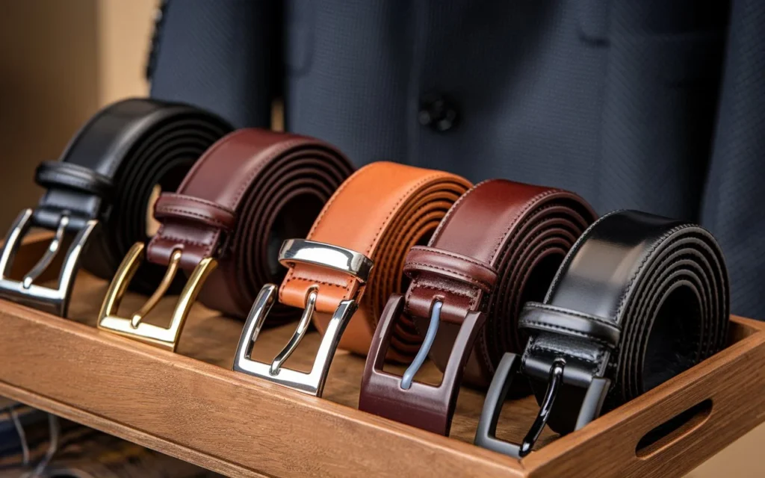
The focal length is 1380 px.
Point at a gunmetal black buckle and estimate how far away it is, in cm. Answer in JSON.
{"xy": [544, 409], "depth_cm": 48.3}
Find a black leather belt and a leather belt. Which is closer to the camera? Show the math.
Black leather belt: pixel (615, 323), depth ≈ 48.3 cm
Leather belt: pixel (229, 225), depth ≈ 58.3 cm
Comparison: 48.3 < 58.3
Closer: black leather belt
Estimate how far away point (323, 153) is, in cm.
62.5
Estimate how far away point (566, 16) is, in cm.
68.0
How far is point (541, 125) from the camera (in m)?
0.70
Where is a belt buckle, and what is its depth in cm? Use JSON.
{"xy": [332, 328], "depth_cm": 52.1}
